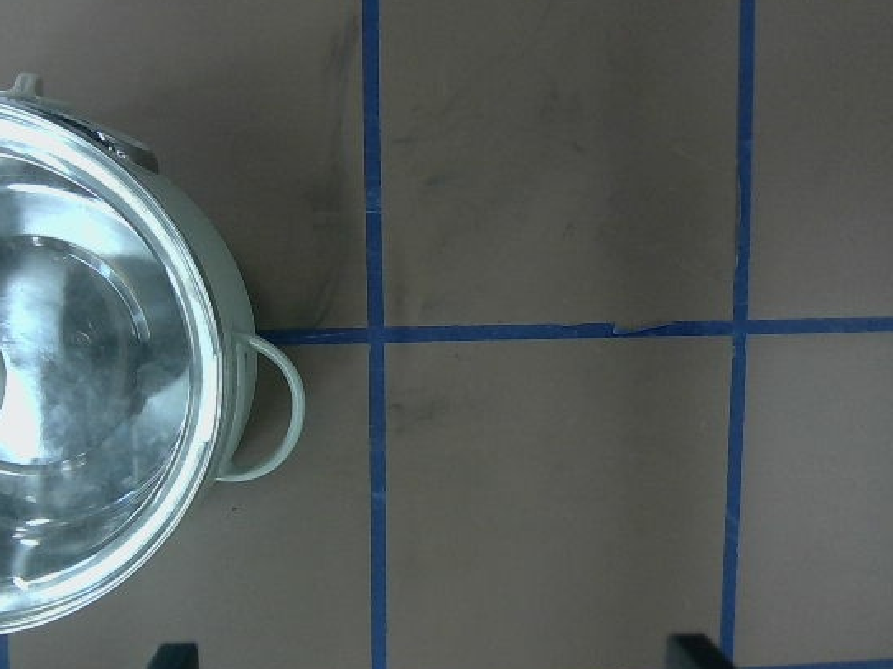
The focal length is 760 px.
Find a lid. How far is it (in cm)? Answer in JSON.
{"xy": [30, 371], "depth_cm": 39.8}
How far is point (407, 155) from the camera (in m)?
0.470
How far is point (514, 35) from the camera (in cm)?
46.6
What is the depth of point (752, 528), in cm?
51.1
